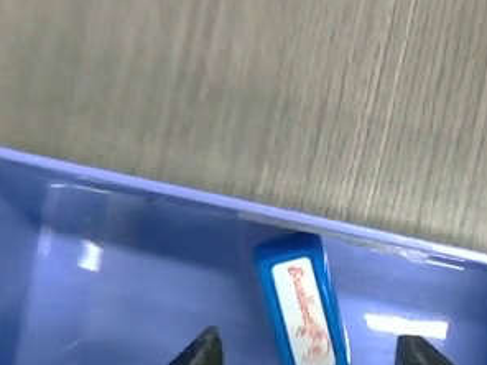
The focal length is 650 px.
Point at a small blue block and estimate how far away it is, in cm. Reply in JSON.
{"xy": [301, 309], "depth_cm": 16.5}
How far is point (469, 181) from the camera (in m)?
0.220
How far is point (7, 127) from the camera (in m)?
0.213
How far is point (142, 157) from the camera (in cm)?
21.5
